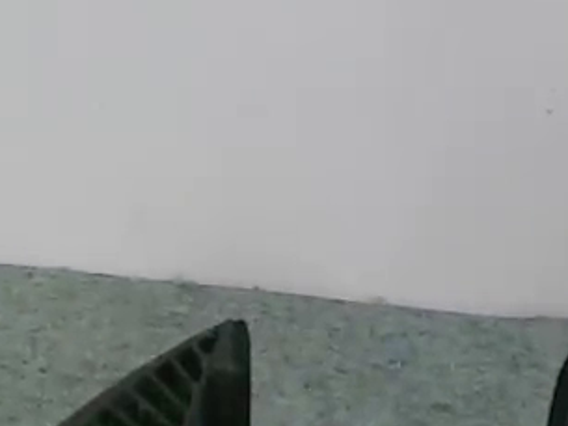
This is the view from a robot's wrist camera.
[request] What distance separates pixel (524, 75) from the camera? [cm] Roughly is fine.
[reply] 45
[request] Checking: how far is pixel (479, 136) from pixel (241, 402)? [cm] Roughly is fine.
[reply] 38
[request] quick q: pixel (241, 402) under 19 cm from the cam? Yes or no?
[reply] Yes
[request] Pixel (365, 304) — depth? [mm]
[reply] 517
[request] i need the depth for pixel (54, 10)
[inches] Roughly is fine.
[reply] 19
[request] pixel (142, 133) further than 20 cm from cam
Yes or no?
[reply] Yes
